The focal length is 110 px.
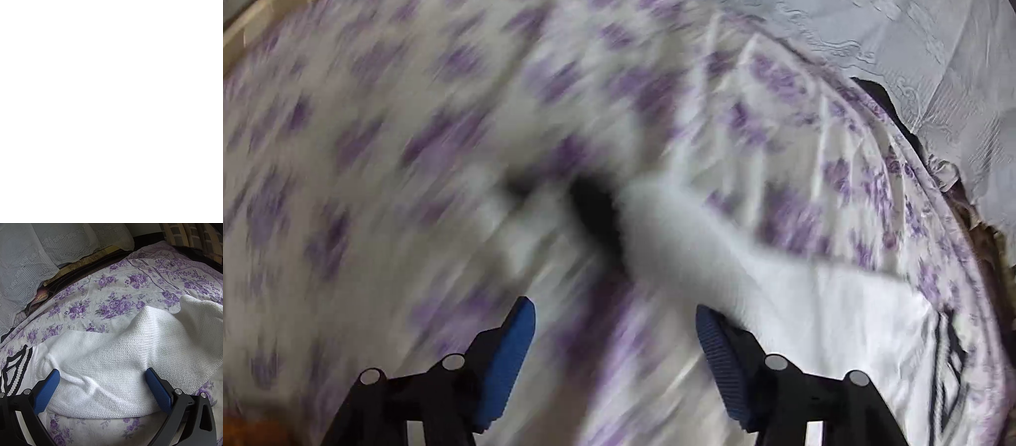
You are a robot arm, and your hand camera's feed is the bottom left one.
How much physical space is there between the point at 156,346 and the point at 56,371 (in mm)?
118

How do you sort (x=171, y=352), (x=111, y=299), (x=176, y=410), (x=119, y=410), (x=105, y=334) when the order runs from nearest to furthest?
1. (x=176, y=410)
2. (x=119, y=410)
3. (x=171, y=352)
4. (x=105, y=334)
5. (x=111, y=299)

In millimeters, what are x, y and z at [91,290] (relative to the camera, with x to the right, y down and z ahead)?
(-46, -108, 238)

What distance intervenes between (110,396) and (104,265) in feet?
1.788

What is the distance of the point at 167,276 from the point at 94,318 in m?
0.209

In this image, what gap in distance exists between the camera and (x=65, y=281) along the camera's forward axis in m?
0.428

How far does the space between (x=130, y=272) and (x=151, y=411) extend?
10.71 inches

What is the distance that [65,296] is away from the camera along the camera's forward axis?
243 mm

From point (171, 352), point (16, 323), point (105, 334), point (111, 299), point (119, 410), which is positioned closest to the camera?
point (119, 410)

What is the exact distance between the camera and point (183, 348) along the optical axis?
0.334ft

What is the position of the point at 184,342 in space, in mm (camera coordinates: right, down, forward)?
(90, 8, 107)

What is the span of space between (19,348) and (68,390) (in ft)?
0.920

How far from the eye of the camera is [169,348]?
0.110 metres

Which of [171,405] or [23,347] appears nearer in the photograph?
[171,405]

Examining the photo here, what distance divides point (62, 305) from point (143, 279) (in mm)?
214

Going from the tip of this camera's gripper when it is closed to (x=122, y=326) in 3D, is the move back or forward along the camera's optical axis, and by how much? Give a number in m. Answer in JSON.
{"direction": "forward", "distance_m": 0.033}

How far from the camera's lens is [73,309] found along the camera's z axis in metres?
0.233

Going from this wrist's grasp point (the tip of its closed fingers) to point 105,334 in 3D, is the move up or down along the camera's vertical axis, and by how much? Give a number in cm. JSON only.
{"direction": "up", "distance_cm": 4.3}

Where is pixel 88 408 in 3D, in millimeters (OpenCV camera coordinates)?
(-23, 77, 88)

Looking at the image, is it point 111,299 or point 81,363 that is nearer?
point 81,363

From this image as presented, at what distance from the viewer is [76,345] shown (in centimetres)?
16.0

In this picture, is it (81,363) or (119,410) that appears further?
(81,363)

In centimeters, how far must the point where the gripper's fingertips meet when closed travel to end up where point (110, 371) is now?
1.8

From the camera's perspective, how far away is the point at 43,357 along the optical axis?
0.493ft

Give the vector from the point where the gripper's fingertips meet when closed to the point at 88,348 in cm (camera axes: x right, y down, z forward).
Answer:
(-2.3, -2.2, 2.1)

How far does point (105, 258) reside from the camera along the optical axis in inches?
17.25

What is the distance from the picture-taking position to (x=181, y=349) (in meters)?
0.103
